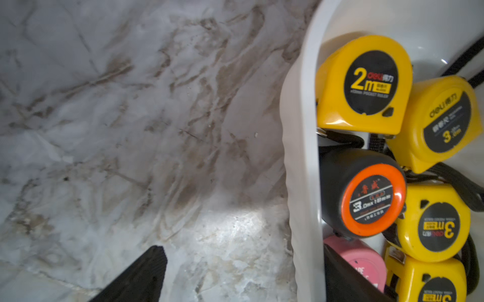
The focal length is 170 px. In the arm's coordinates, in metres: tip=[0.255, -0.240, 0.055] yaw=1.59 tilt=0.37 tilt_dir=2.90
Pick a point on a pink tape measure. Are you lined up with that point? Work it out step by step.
Pink tape measure: pixel (367, 261)
Spot straight below the gripper: (234, 217)
Offset right in the image: about 0.097 m
Offset up in the image: about -0.026 m
Image right, in the arm's axes = (cos(yaw), sin(yaw)) = (cos(1.59), sin(1.59)) = (-0.019, 1.000)
Image up, in the arm's axes = (-sin(yaw), cos(yaw)) = (-1.000, -0.019)
Move = offset right * image right + offset up * image up = 0.097 * (-0.019, 1.000) + (-0.026) * (-1.000, -0.019) = (0.024, 0.097) m
Target = tip + move = (0.255, -0.240) + (0.024, 0.097) = (0.279, -0.143) m
Distance to move = sqrt(0.024^2 + 0.097^2) = 0.100 m
Lined up (within 0.02 m)? 0.100 >= 0.02, so no
